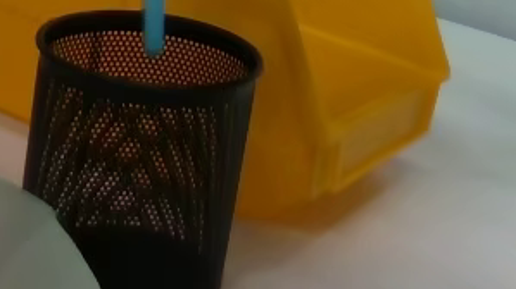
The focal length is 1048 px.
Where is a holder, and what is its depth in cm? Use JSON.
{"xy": [143, 184], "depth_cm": 36.8}
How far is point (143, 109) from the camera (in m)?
0.356
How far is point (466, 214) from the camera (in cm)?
55.1
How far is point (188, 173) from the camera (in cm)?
37.4
